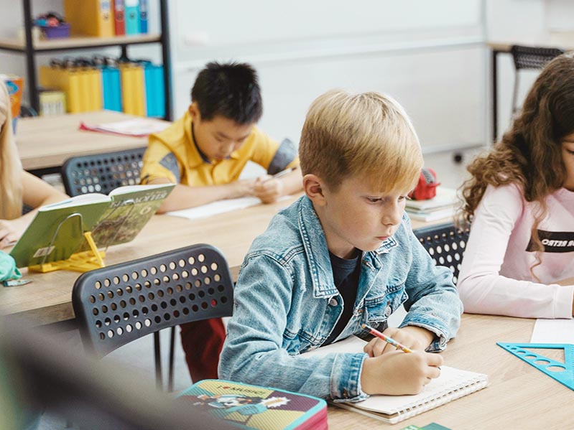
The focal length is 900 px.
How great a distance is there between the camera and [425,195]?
2345 mm

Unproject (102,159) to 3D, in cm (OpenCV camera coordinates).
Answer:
(-54, -16, 265)

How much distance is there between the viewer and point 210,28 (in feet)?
16.9

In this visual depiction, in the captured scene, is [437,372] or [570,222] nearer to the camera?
[437,372]

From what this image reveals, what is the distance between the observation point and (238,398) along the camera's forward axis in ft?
3.53

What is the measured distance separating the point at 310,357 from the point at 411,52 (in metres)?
4.97

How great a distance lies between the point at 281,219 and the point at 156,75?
143 inches

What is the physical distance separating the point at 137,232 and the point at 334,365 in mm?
1039

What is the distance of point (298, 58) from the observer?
5.50 m

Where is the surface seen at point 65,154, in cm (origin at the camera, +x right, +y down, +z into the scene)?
(-72, -19, 293)

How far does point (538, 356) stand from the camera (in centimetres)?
131

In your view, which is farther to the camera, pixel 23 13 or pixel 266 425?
pixel 23 13

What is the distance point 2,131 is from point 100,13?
2266 mm

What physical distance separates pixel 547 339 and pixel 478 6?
5.08 meters

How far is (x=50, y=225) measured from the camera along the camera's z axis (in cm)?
182

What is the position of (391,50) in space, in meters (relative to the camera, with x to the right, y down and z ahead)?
(0.68, -1.08, 5.85)

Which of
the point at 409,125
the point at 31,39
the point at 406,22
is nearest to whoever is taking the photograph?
the point at 409,125

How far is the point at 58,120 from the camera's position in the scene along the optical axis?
11.6 ft

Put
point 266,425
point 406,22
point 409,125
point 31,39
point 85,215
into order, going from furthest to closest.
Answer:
point 406,22 > point 31,39 > point 85,215 > point 409,125 > point 266,425

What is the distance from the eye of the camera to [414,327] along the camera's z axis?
53.2 inches

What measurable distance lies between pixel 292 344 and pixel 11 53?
3.82 m

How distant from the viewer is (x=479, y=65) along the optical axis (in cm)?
625

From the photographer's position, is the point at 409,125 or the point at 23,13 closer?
the point at 409,125
